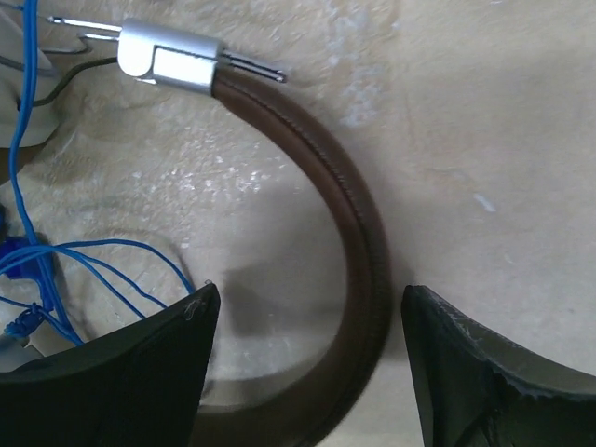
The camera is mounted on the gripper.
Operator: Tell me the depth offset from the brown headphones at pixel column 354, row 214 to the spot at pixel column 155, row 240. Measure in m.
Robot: 0.045
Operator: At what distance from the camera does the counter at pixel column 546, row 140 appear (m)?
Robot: 0.134
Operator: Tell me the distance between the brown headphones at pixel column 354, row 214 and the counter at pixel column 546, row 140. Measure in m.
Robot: 0.078
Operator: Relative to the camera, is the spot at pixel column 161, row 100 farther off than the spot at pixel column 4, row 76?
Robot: Yes.
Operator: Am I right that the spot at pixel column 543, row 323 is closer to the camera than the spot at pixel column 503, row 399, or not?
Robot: No.
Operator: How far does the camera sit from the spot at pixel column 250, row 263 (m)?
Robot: 0.157
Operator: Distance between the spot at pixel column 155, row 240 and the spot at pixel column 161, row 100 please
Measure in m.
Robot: 0.053
